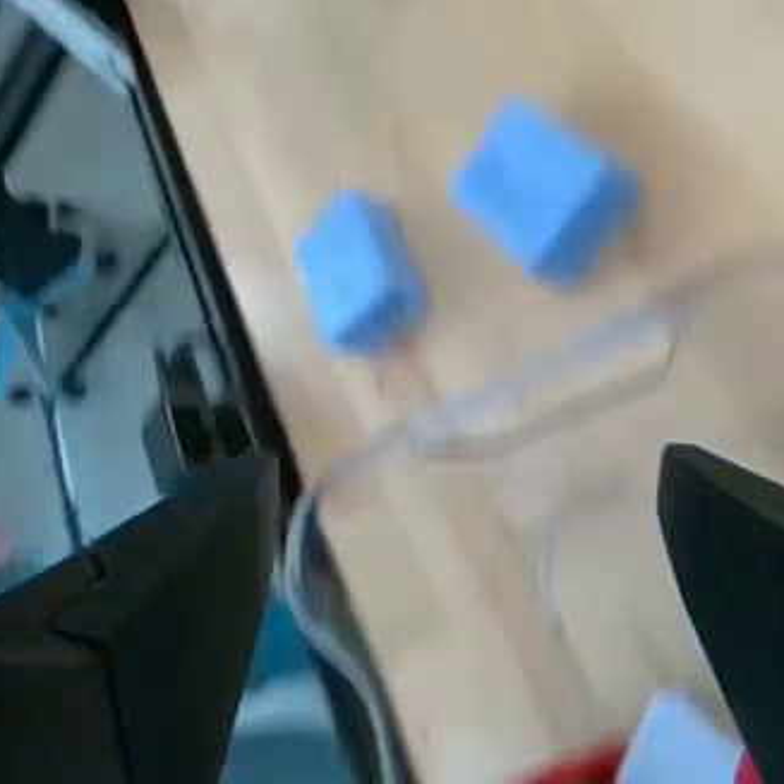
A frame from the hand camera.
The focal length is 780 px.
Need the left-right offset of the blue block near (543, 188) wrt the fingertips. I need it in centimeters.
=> Centering the tool tip on the blue block near (543, 188) calls for a sideways translation of 3.8 cm right.
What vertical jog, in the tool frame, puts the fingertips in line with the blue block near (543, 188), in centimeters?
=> In the eye-in-hand camera, the up/down gap between the gripper's aim and the blue block near (543, 188) is 1.2 cm up.
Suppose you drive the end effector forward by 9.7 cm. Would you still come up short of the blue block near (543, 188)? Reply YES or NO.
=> YES
